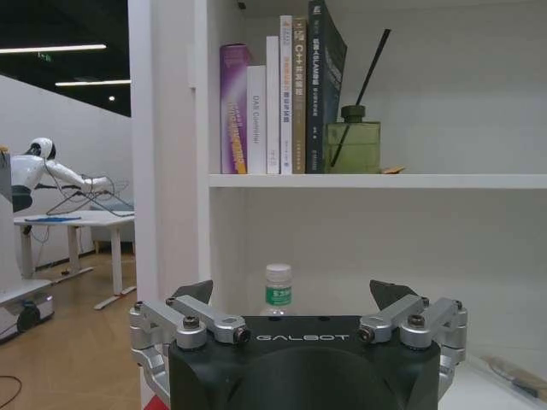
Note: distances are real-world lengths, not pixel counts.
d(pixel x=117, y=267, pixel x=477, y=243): 304.6 centimetres.
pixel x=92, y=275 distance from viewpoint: 379.7 centimetres.
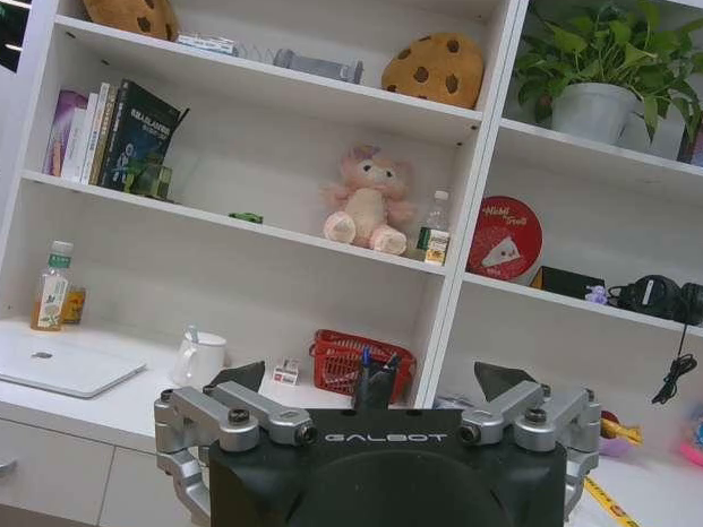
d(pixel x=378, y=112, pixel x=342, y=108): 9.2 centimetres.
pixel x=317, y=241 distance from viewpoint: 96.0 centimetres.
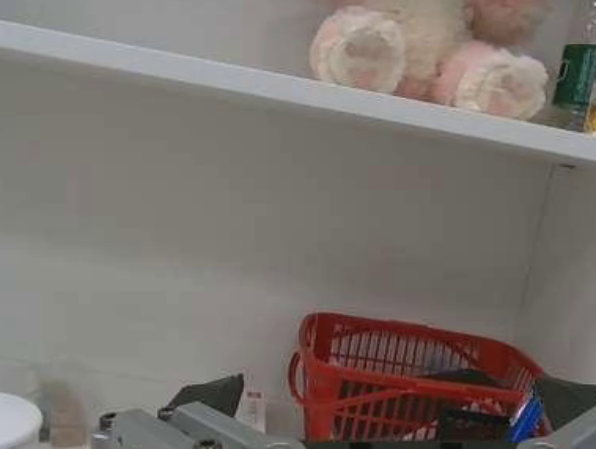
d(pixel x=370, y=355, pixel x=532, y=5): 40.6 centimetres.
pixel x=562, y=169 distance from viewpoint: 65.9 centimetres.
